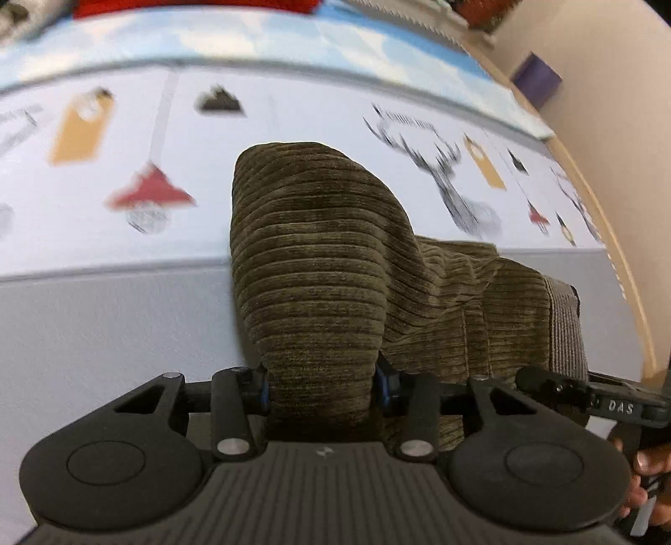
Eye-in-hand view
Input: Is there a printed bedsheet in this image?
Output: Yes
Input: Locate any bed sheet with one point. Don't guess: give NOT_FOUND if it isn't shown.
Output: [105, 335]
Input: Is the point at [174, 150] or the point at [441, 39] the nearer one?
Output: The point at [174, 150]
